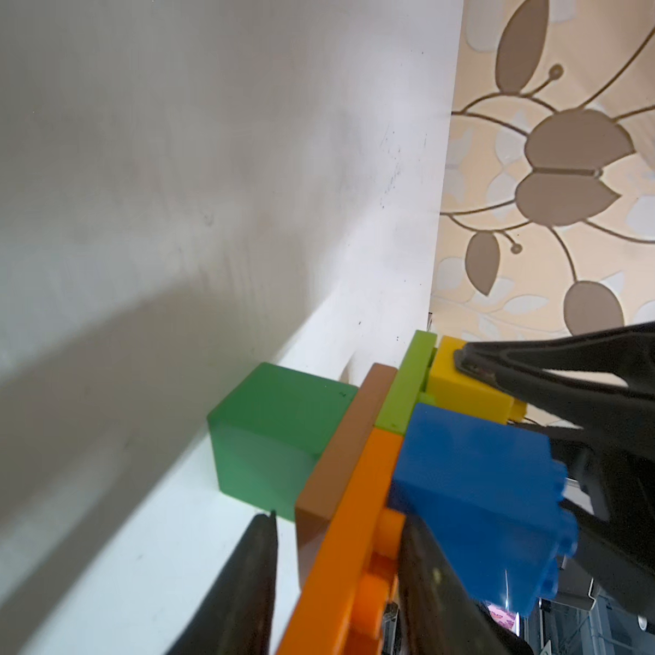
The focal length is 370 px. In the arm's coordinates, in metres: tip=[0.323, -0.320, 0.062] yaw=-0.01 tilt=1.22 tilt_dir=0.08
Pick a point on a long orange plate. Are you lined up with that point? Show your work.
Long orange plate: at (349, 544)
Going straight down, the gripper lands at: (193, 484)
Offset right in the picture: about -0.012 m (measured parallel to the ground, though from here the point appears right of the landing spot)
Offset up in the picture: about 0.014 m (measured parallel to the ground, though from here the point appears below the landing spot)
Picture right, in the arm's axes = (cos(yaw), sin(yaw)) = (cos(-0.01), sin(-0.01)) = (1.000, -0.010)
Picture up, in the arm's axes = (-sin(yaw), cos(yaw)) = (0.010, 1.000)
Move = offset right * picture right + offset up * picture up = -0.012 * (1.000, -0.010) + 0.014 * (0.010, 1.000) = (-0.012, 0.014) m
New position = tip + move = (0.323, -0.320) + (-0.012, 0.014) = (0.311, -0.306) m
Length of the move = sqrt((-0.012)^2 + 0.014^2) = 0.018 m
Lined up (within 0.02 m)? 0.018 < 0.02, so yes
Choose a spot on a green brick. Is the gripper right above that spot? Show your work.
Green brick: at (275, 430)
Going straight down, the gripper lands at: (193, 484)
Offset right in the picture: about 0.014 m
Offset up in the picture: about 0.014 m
Picture right, in the arm's axes = (cos(yaw), sin(yaw)) = (cos(-0.01), sin(-0.01)) = (1.000, -0.010)
Picture up, in the arm's axes = (-sin(yaw), cos(yaw)) = (0.010, 1.000)
Move = offset right * picture right + offset up * picture up = 0.014 * (1.000, -0.010) + 0.014 * (0.010, 1.000) = (0.014, 0.014) m
New position = tip + move = (0.323, -0.320) + (0.014, 0.014) = (0.337, -0.306) m
Length of the move = sqrt(0.014^2 + 0.014^2) = 0.01980 m
Lined up (within 0.02 m)? 0.01980 < 0.02, so yes
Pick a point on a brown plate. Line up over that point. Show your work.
Brown plate: at (344, 453)
Going straight down, the gripper lands at: (193, 484)
Offset right in the picture: about 0.012 m
Offset up in the picture: about 0.014 m
Picture right, in the arm's axes = (cos(yaw), sin(yaw)) = (cos(-0.01), sin(-0.01)) = (1.000, -0.010)
Picture up, in the arm's axes = (-sin(yaw), cos(yaw)) = (0.010, 1.000)
Move = offset right * picture right + offset up * picture up = 0.012 * (1.000, -0.010) + 0.014 * (0.010, 1.000) = (0.012, 0.014) m
New position = tip + move = (0.323, -0.320) + (0.012, 0.014) = (0.335, -0.306) m
Length of the move = sqrt(0.012^2 + 0.014^2) = 0.018 m
Lined up before moving (within 0.02 m)? 0.018 < 0.02, so yes
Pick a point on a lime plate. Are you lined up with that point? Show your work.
Lime plate: at (411, 379)
Going straight down, the gripper lands at: (193, 484)
Offset right in the picture: about 0.051 m
Offset up in the picture: about 0.018 m
Picture right, in the arm's axes = (cos(yaw), sin(yaw)) = (cos(-0.01), sin(-0.01)) = (1.000, -0.010)
Picture up, in the arm's axes = (-sin(yaw), cos(yaw)) = (0.010, 1.000)
Move = offset right * picture right + offset up * picture up = 0.051 * (1.000, -0.010) + 0.018 * (0.010, 1.000) = (0.051, 0.017) m
New position = tip + move = (0.323, -0.320) + (0.051, 0.017) = (0.374, -0.303) m
Length of the move = sqrt(0.051^2 + 0.017^2) = 0.054 m
Lined up (within 0.02 m)? 0.054 >= 0.02, so no
